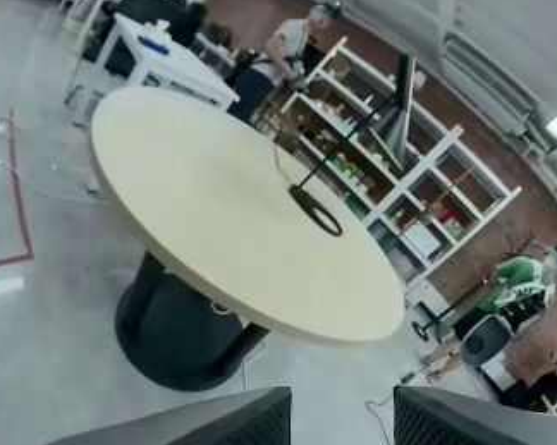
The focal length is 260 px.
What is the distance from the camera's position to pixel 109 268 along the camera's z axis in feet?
3.439

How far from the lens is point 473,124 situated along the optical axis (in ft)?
9.367

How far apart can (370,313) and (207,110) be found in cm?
85.8

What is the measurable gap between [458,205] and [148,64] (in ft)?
11.112

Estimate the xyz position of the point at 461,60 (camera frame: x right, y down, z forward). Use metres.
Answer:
(1.994, -2.016, 2.357)

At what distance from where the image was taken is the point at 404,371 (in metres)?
1.696

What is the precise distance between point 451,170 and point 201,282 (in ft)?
12.103

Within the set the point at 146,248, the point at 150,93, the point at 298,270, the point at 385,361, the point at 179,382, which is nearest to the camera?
the point at 146,248

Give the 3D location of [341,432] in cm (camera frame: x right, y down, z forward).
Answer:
(25.9, 101.4, 97.0)

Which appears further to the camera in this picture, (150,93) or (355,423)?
(355,423)

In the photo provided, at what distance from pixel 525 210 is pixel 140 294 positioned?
13.413ft

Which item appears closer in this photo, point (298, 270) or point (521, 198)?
point (298, 270)

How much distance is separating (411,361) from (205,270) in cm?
234.8

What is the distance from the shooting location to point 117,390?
69.8 centimetres

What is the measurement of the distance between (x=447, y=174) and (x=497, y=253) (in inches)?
52.02

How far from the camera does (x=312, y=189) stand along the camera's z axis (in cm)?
97.4

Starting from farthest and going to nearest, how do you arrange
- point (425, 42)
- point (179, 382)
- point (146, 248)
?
point (425, 42) > point (179, 382) > point (146, 248)

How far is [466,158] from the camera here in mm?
2569

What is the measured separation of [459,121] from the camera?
9.704 ft

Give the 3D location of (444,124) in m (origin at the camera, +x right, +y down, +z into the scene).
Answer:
(2.224, -1.469, 3.078)

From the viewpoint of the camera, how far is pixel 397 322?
54.1cm

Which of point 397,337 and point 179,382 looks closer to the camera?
point 179,382

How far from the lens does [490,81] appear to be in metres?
2.185
